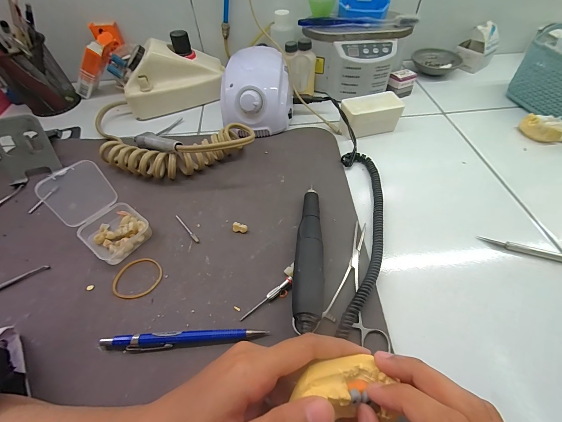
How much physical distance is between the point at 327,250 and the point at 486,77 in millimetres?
493

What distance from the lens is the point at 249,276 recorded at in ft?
0.835

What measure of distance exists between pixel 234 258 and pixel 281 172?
134mm

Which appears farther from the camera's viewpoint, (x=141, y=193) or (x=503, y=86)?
(x=503, y=86)

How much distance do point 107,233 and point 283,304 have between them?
0.667 ft

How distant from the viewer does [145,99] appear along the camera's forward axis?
0.399 m

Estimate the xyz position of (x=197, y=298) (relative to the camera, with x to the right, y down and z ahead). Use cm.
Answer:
(-7.9, 8.3, 24.2)

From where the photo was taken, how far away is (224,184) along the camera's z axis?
0.327 meters

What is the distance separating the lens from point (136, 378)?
0.674 feet

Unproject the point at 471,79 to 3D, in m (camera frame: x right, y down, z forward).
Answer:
(0.368, -0.254, 0.491)

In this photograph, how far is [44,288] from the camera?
24.9 centimetres

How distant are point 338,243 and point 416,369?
0.147 metres

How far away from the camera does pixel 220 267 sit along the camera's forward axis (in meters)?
0.260

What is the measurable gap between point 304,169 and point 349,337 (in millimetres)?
209

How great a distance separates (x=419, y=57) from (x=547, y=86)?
210mm

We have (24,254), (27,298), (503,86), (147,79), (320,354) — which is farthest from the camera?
(503,86)

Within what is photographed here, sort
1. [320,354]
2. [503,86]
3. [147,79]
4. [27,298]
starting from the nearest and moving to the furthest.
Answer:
[320,354]
[27,298]
[147,79]
[503,86]

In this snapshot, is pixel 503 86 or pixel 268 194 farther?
pixel 503 86

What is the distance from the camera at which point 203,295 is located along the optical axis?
0.244 m

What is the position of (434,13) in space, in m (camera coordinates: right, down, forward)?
(0.335, -0.430, 0.557)

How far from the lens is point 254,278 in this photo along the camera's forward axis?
25.3 cm

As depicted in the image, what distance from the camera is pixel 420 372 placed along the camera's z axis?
13.5 cm
